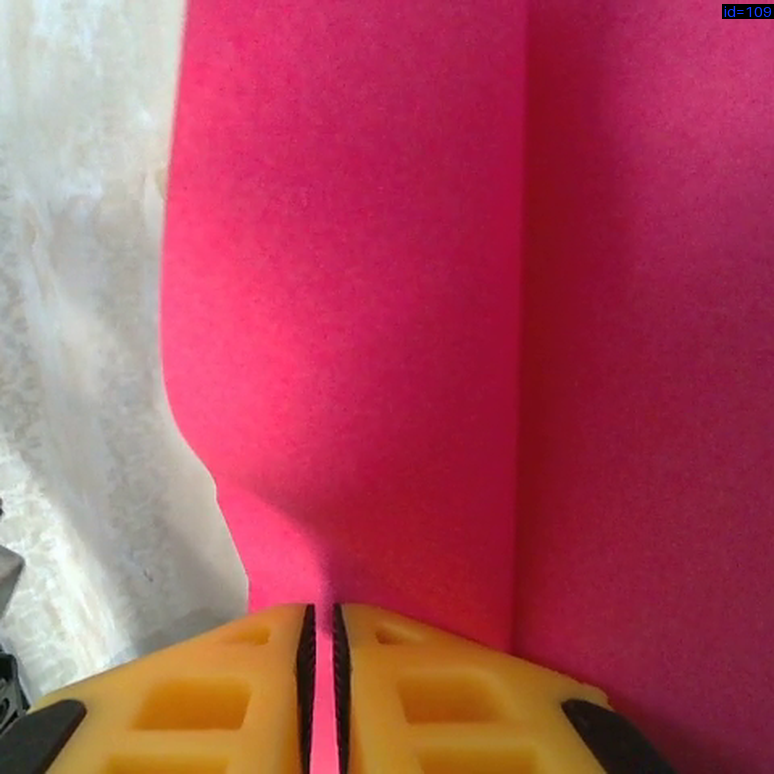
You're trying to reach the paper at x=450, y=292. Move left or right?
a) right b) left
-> a
